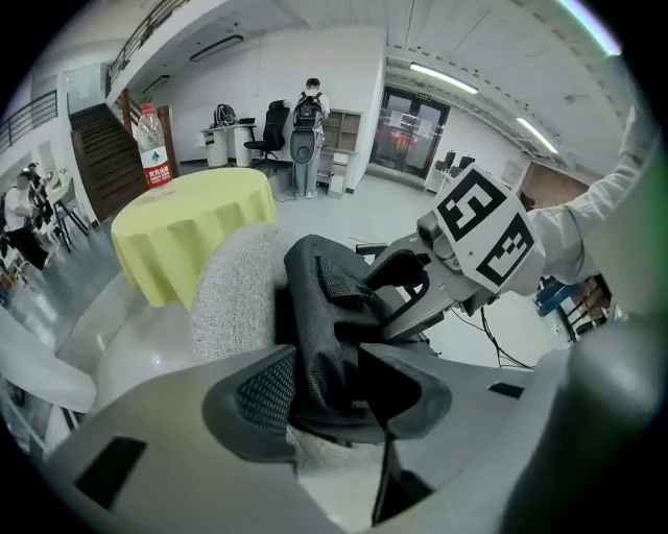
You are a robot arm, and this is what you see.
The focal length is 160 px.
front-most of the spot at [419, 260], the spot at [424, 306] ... the spot at [424, 306]
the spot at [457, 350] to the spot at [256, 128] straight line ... 4.061 meters
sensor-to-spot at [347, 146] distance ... 2.022 meters
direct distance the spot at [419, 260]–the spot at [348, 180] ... 2.671 meters
